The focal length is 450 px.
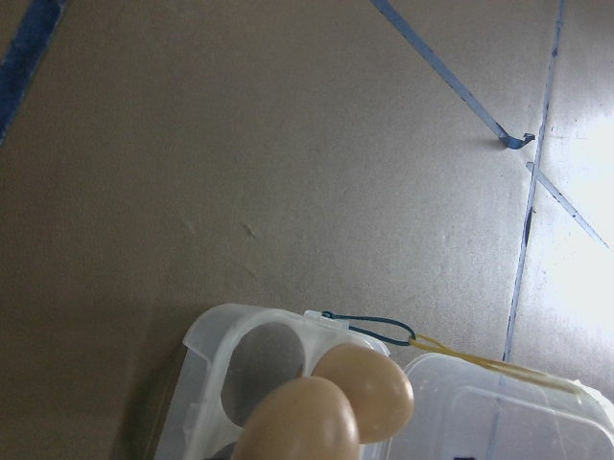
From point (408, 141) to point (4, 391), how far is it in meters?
0.25

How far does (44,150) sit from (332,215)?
142 mm

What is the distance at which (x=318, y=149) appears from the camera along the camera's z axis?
0.794ft

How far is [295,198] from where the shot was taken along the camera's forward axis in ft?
0.76

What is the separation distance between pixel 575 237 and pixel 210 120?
1.518ft

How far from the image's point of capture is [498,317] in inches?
14.96

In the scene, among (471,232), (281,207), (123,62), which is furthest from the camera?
(471,232)

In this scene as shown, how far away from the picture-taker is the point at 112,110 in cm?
17.0

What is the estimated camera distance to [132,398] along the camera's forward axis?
176 mm

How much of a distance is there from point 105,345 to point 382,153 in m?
0.19

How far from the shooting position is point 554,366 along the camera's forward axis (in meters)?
0.47

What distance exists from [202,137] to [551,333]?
16.55 inches

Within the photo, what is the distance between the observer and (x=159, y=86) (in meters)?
0.18

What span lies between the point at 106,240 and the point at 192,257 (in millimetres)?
36

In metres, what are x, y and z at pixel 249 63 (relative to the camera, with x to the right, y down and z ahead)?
(-0.027, -0.080, 0.212)

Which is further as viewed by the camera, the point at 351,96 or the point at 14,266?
the point at 351,96

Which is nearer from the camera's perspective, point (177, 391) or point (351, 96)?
point (177, 391)

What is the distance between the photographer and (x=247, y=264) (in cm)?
21.1

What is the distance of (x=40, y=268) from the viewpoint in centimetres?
15.5

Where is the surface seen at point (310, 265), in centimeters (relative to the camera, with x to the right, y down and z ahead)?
(0.2, 1.8, 23.8)

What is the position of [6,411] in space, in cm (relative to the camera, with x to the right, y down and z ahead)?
(-10.0, 6.0, 14.8)

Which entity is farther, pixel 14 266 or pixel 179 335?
pixel 179 335

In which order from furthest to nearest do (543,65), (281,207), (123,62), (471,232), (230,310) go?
1. (543,65)
2. (471,232)
3. (281,207)
4. (230,310)
5. (123,62)
